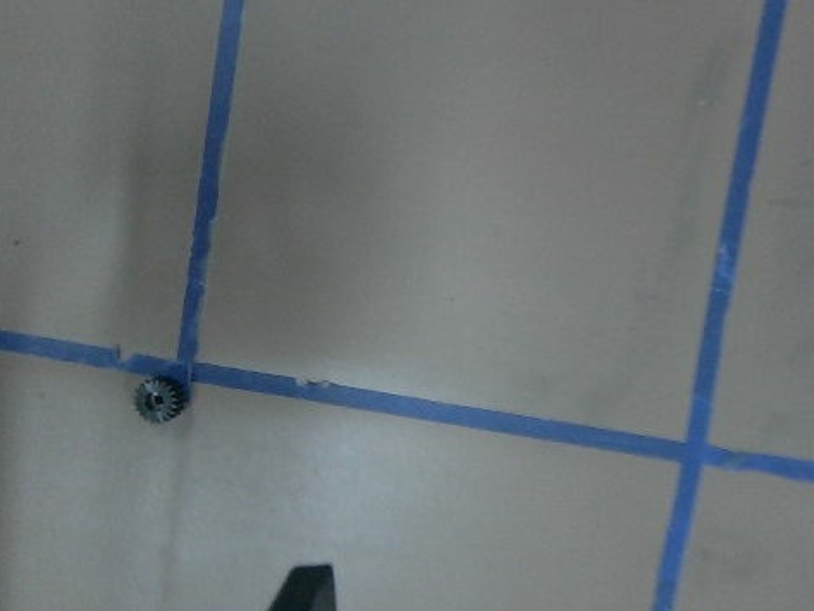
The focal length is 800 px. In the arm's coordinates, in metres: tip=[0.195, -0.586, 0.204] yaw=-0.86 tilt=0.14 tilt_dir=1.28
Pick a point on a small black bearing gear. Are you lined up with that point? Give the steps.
Small black bearing gear: pixel (160, 396)
Going straight down, the gripper lands at: (577, 412)
Offset right in the picture ~ -0.199 m
Offset up in the picture ~ 0.012 m
Picture right, in the arm's axes = (cos(yaw), sin(yaw)) = (cos(-0.86), sin(-0.86)) = (0.652, -0.758)
Picture up, in the arm's axes = (-sin(yaw), cos(yaw)) = (0.758, 0.652)
Move = offset right * picture right + offset up * picture up = -0.199 * (0.652, -0.758) + 0.012 * (0.758, 0.652) = (-0.121, 0.159) m
Target = tip + move = (0.195, -0.586) + (-0.121, 0.159) = (0.074, -0.427) m
Length of the move = sqrt((-0.121)**2 + 0.159**2) = 0.200 m
Lined up (within 0.02 m)? 0.200 >= 0.02, so no
